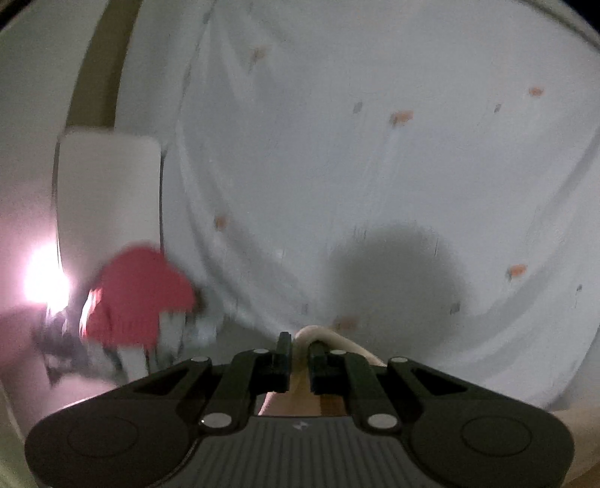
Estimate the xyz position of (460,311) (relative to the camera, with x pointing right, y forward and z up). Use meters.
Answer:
(0.395, 0.591, -0.092)

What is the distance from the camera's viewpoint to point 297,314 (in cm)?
76.3

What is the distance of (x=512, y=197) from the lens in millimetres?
494

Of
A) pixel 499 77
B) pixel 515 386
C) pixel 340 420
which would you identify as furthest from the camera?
pixel 515 386

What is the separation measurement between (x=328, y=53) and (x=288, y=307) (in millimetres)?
706

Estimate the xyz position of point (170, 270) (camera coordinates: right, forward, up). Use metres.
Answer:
(-0.356, 0.726, 0.009)

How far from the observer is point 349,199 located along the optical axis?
25.02 inches

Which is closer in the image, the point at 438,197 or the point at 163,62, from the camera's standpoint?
the point at 438,197

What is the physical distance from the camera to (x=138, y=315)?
587mm

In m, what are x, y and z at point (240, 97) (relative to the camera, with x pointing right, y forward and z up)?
(-0.160, 0.669, 0.498)

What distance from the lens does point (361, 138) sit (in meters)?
0.591

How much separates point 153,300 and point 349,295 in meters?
0.492

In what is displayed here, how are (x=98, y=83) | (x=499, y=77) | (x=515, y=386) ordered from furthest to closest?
(x=98, y=83)
(x=515, y=386)
(x=499, y=77)

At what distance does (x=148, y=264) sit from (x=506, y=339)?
3.264 ft

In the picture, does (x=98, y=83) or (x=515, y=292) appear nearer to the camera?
(x=515, y=292)

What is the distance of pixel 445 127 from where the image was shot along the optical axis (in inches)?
20.36

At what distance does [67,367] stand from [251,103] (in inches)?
33.70

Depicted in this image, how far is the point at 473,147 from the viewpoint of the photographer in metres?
0.505

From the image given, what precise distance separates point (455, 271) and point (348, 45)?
2.074 ft

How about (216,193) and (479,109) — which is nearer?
(479,109)

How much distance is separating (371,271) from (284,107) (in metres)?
0.477

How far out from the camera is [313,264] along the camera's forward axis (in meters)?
0.704

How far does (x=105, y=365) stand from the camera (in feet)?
1.713
